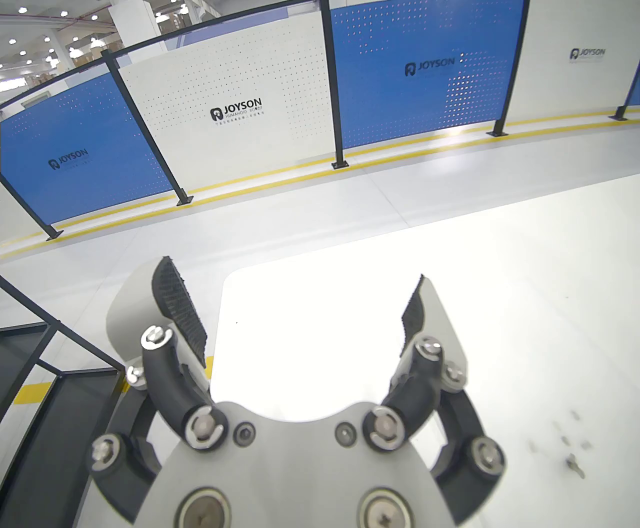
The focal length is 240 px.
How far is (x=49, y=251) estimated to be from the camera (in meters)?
1.963

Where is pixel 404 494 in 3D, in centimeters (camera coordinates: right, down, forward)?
(2.2, 4.8, 4.7)

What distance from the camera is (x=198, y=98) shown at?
5.269 feet

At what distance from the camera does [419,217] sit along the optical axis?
1.407 meters

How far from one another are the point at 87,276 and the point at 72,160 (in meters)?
0.947

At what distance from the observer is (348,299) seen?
1.107ft

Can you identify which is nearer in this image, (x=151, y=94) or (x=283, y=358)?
(x=283, y=358)

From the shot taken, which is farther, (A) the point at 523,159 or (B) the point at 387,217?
(A) the point at 523,159

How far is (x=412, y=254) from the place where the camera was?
14.87 inches

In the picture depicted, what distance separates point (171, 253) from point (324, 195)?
114.4cm

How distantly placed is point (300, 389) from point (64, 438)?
1.020 metres

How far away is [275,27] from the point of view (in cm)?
140.8

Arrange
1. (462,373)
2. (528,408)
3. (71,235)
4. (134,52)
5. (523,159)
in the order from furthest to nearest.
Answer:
(71,235)
(523,159)
(134,52)
(528,408)
(462,373)

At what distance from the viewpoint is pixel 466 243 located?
375mm

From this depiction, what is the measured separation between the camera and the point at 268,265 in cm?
41.8

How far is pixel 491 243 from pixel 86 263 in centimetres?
233.5

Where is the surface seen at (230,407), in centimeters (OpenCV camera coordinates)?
(-2.0, 3.9, 6.5)

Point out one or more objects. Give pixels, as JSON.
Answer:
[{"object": "key", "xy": [574, 464]}]
